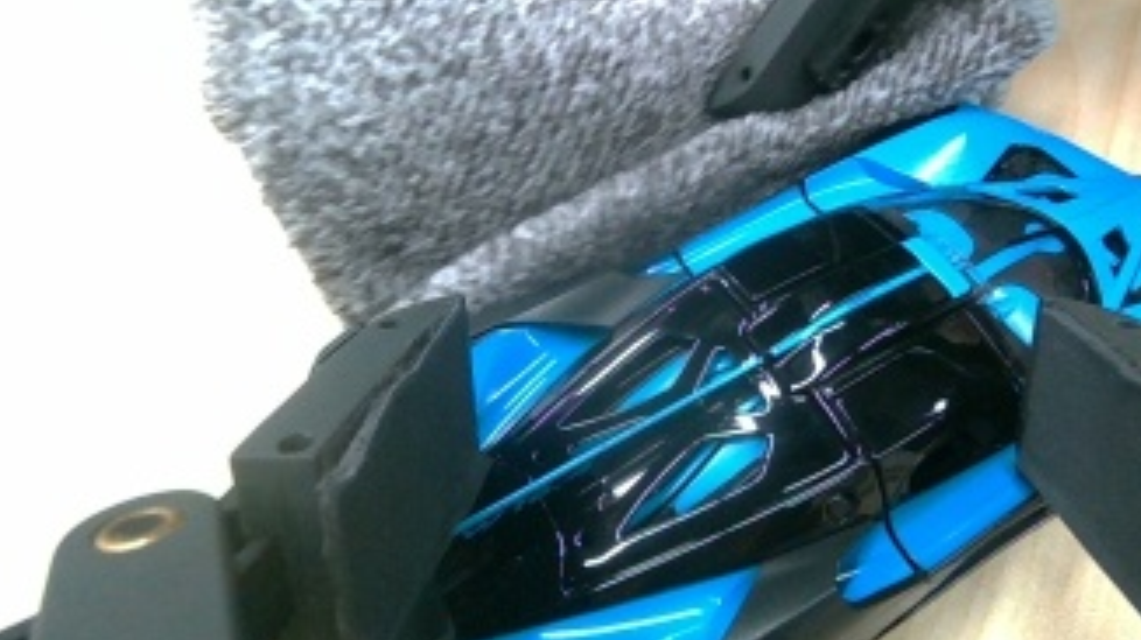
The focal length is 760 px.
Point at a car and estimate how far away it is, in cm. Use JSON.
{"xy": [750, 400], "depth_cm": 9.5}
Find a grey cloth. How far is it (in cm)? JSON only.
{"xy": [460, 78], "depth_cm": 11.7}
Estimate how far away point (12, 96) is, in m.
0.182
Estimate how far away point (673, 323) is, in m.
0.104
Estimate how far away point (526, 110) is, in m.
0.121
